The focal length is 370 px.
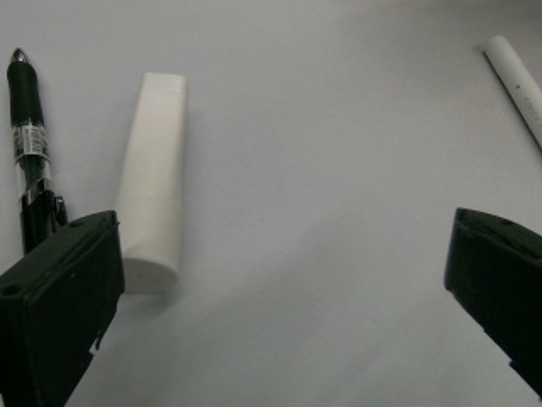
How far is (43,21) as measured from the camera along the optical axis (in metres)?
0.192

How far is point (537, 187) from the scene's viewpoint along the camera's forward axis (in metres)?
0.181

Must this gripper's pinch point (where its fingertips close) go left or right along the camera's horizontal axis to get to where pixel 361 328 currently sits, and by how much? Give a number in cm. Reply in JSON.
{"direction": "right", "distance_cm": 2.9}

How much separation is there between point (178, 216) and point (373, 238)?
0.254 ft

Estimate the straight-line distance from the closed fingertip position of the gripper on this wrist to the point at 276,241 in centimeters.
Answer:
2.8

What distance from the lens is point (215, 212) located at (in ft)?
0.471

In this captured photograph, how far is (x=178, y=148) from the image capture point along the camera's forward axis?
5.27 inches

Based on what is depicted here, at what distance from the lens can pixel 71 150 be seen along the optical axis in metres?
0.148

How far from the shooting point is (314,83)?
0.199 metres

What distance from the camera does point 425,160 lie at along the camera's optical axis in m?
0.179

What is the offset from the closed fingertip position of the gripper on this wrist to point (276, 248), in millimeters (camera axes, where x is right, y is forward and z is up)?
(0, 25, -9)

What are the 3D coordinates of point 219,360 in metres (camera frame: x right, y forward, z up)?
(-0.016, 0.114, -0.049)

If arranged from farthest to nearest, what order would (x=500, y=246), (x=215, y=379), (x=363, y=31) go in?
1. (x=363, y=31)
2. (x=215, y=379)
3. (x=500, y=246)

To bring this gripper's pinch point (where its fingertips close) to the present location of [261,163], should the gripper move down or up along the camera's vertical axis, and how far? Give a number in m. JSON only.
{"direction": "up", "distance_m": 0.025}

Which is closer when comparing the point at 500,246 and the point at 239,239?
the point at 500,246

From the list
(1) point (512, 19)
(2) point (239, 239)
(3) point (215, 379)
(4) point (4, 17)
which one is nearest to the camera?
(3) point (215, 379)

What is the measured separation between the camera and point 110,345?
110 mm

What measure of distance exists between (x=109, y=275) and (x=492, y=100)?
22.3 centimetres

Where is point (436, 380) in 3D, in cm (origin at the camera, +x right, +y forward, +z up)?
(5.3, 12.2, -5.7)

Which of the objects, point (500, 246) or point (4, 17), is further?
point (4, 17)

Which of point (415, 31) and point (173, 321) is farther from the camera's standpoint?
point (415, 31)

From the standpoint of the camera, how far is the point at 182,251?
0.132m

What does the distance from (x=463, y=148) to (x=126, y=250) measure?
0.546 ft

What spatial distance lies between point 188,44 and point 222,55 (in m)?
0.020

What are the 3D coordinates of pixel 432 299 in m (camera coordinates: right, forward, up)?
(0.059, 0.139, -0.035)

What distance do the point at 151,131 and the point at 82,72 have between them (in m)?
0.074
